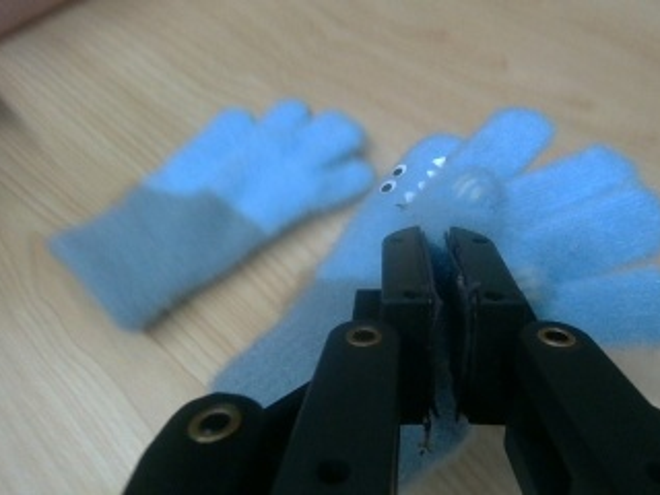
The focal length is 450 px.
The object referred to as the blue knitted glove seen at (269,170) is roughly 13 centimeters long.
The distance from the camera to the blue knitted glove seen at (269,170) is 19 centimeters.
